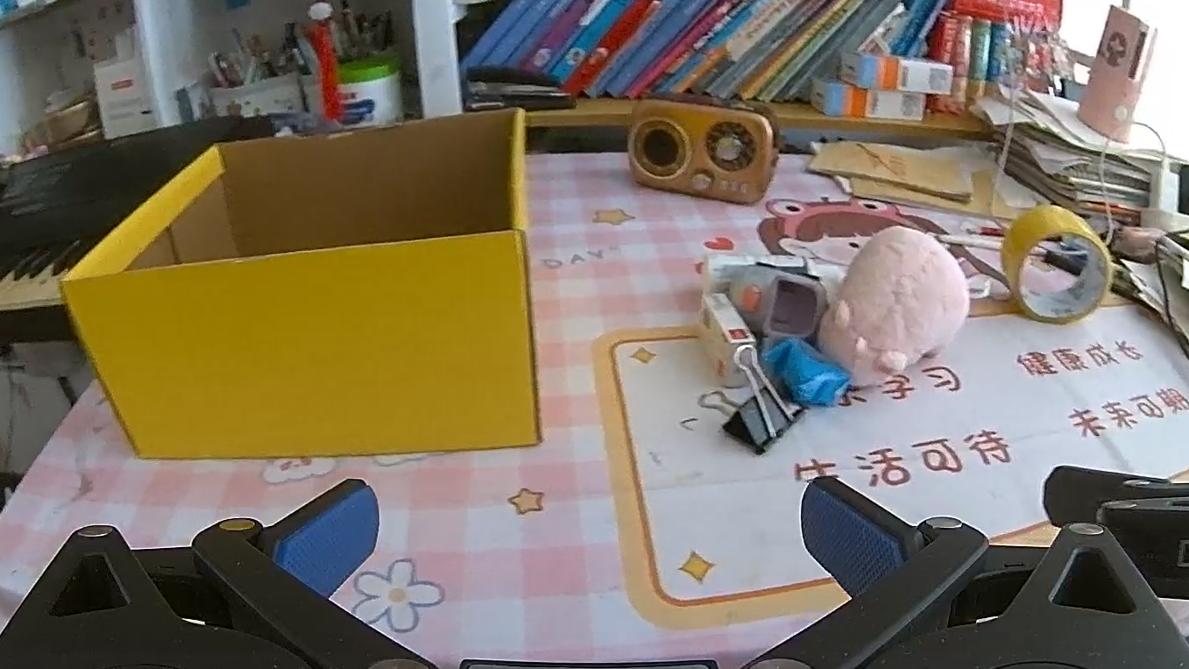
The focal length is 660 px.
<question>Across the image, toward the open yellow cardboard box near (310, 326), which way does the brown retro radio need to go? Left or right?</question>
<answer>left</answer>
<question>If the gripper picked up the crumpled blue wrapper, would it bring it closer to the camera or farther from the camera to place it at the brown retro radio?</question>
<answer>farther</answer>
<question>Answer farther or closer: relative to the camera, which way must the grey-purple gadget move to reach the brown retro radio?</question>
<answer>farther</answer>
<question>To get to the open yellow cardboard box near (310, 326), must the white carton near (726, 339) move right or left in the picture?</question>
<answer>left</answer>
